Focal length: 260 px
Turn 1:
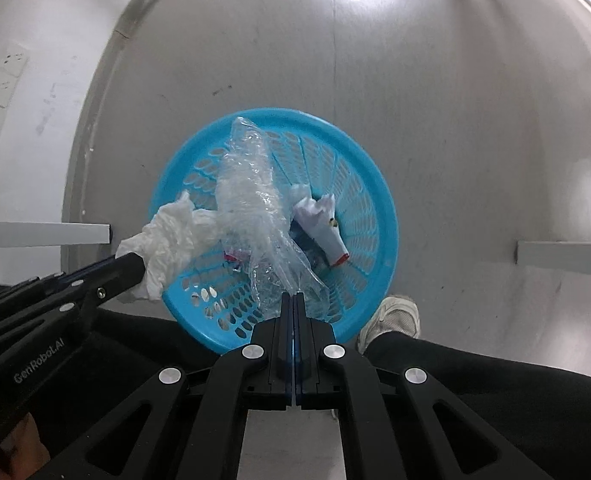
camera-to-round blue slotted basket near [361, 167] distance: 24 cm.
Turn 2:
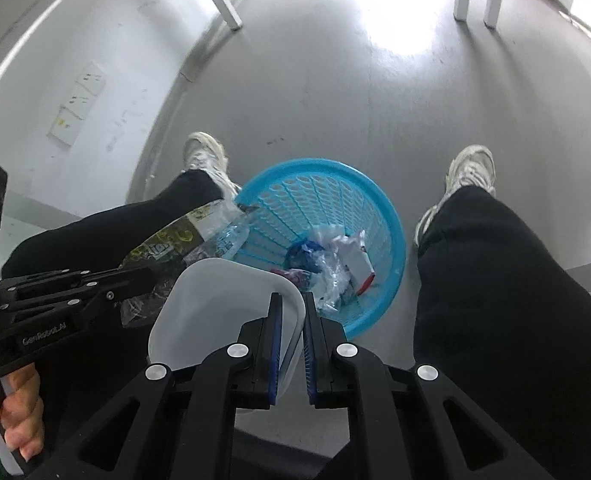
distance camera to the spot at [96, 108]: 53 cm.
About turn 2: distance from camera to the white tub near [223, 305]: 12 cm.
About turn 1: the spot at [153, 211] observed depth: 27 cm.
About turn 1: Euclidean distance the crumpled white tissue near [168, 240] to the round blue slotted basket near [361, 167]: 18 cm.
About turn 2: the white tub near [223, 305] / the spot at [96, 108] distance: 80 cm.
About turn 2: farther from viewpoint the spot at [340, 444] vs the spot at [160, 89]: The spot at [160, 89].
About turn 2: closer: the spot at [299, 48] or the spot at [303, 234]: The spot at [303, 234].
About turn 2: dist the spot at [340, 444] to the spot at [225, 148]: 87 cm.
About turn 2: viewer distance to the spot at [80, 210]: 55 cm.
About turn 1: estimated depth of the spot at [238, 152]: 17 cm.
